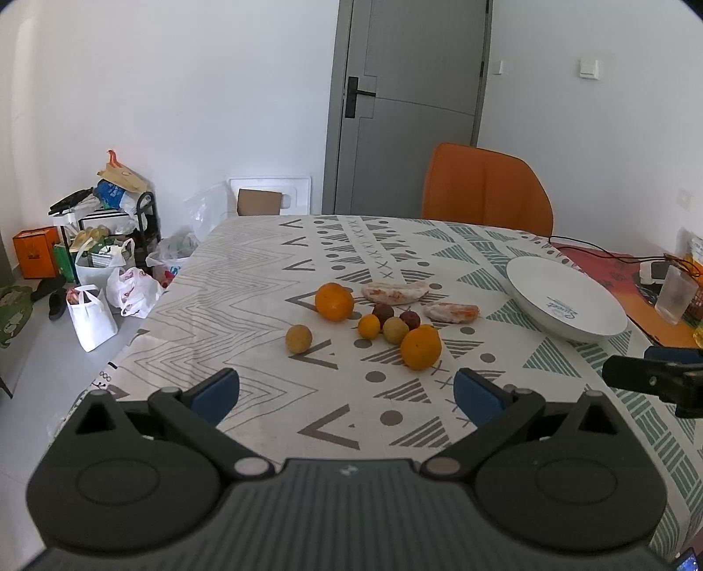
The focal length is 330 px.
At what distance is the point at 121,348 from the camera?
119.4 centimetres

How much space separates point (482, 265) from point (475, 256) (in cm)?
3.3

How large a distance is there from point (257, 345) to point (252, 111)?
158.5cm

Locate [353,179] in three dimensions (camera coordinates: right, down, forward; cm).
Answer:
(2.5, -63.1, 173.3)

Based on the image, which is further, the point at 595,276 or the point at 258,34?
the point at 258,34

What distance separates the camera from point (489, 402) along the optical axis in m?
0.101

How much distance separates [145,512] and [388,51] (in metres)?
1.886

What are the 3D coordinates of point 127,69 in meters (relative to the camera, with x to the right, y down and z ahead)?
(-1.223, -1.240, 1.161)

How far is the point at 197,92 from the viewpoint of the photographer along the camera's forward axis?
4.418 ft

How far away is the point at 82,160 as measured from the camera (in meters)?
1.359

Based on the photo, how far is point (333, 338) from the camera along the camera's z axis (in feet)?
1.064

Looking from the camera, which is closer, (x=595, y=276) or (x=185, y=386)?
(x=185, y=386)

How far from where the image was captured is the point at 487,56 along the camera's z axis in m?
1.391

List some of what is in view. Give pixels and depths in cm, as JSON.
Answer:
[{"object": "desk", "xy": [246, 307], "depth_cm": 34.8}, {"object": "fruits", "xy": [377, 323], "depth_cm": 32.5}]

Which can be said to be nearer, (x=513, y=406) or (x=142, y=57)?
(x=513, y=406)

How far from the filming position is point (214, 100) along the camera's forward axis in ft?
4.563

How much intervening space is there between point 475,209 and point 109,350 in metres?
1.576

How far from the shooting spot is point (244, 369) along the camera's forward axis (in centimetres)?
27.2
